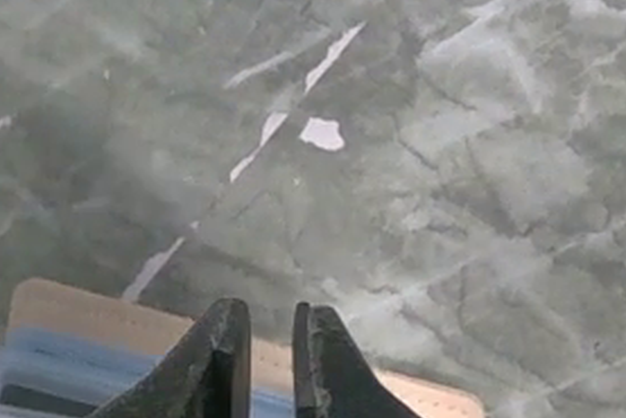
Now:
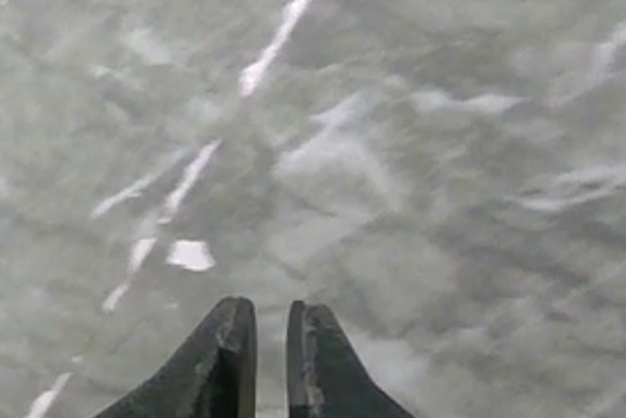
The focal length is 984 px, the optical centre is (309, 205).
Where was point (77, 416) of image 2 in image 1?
[189, 281]
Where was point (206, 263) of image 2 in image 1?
[338, 143]
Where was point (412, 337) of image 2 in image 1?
[537, 236]
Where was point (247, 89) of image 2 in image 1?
out of view
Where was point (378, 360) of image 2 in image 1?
[500, 255]
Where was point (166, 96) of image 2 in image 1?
out of view
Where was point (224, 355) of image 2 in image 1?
on the gripper
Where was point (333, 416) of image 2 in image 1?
on the gripper
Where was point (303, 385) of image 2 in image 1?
on the gripper
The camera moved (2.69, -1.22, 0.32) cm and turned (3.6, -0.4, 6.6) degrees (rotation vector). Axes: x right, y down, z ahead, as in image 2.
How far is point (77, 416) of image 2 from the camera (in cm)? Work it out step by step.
Match in image 1: (189, 281)
Lens distortion: small
Corrected for the turn = (189, 281) rotated by (-3.6, 0.4, -6.6) degrees = (208, 356)
Shift in x = 208 - 77 = 131 px
Pixels from centre = 208 - 309 = -101 px
Depth = (focal length · move right - pixels from centre · move ahead) / shift = (984 · 2.69 - (-101) · 0.32) / 131 = (2646.96 - (-32.32)) / 131 = 2679.28 / 131 = 20.5 cm
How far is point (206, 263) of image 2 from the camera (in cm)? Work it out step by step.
Match in image 1: (338, 143)
Lens distortion: small
Corrected for the turn = (338, 143) rotated by (-3.6, 0.4, -6.6) degrees = (341, 201)
Shift in x = 341 - 206 = 135 px
Pixels from centre = 341 - 309 = 32 px
Depth = (focal length · move right - pixels from centre · move ahead) / shift = (984 · 2.69 - 32 · 0.32) / 135 = (2646.96 - 10.24) / 135 = 2636.72 / 135 = 19.5 cm
